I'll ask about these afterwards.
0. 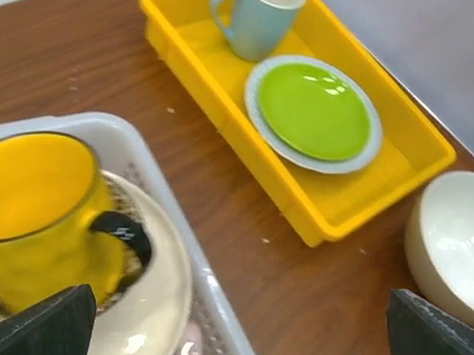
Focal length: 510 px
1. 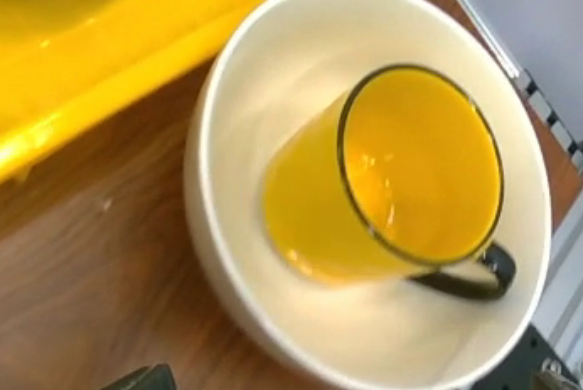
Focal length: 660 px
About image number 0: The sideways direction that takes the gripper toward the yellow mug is left.
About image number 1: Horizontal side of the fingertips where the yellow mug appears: right
